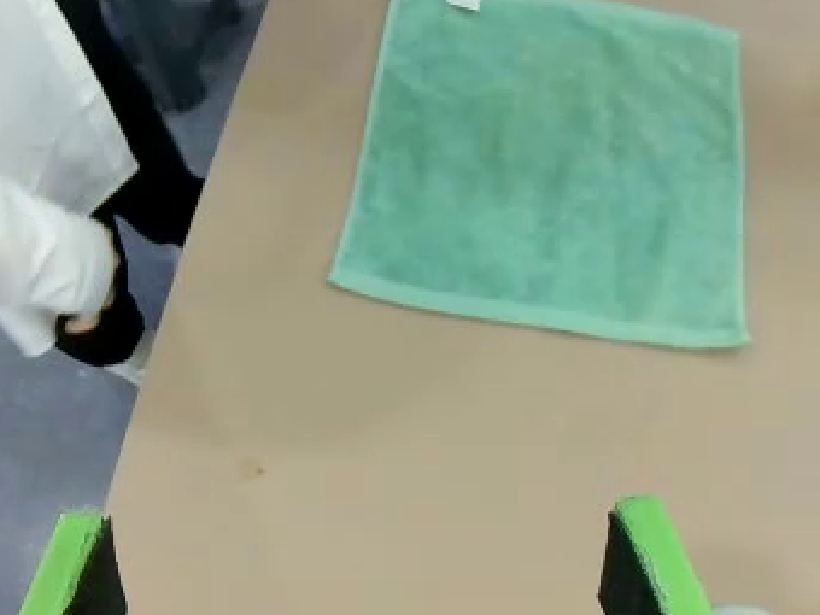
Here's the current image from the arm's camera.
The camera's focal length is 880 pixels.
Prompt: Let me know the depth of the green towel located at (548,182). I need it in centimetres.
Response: About 72.6 centimetres.

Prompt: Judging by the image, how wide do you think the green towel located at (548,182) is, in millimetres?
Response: About 334 millimetres.

